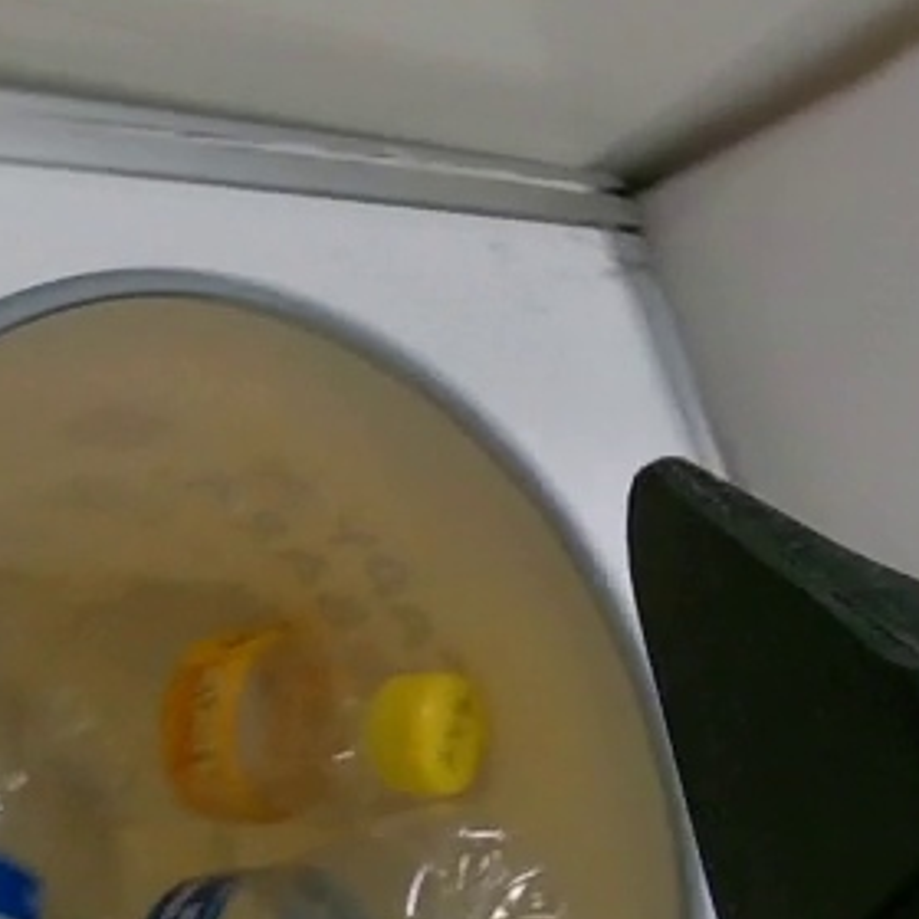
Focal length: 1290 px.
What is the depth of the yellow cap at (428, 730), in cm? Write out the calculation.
Real size ≈ 3.3 cm
Opposite edges: (428, 674), (428, 795)
Size in pixels = 795 - 674 = 121 px
Distance from the camera = focal length × real size / size in pixels = 1290 × 3.3 / 121 = 35.2 cm
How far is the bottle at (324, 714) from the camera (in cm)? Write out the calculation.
Real size ≈ 5.1 cm
Opposite edges: (324, 638), (324, 812)
Size in pixels = 812 - 638 = 174 px
Distance from the camera = focal length × real size / size in pixels = 1290 × 5.1 / 174 = 37.8 cm
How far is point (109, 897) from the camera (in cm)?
47.1
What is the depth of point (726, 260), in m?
0.884
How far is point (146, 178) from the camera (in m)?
0.639
